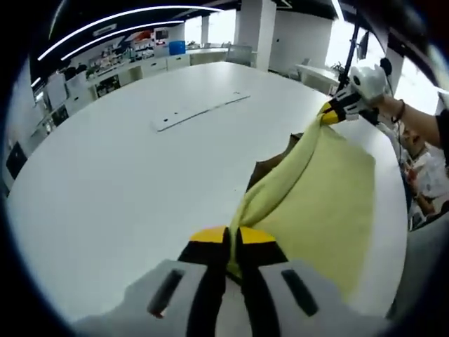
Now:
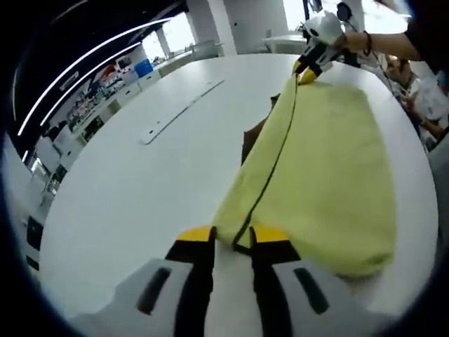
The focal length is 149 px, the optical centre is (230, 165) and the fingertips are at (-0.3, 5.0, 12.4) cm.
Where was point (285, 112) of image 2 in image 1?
[303, 156]
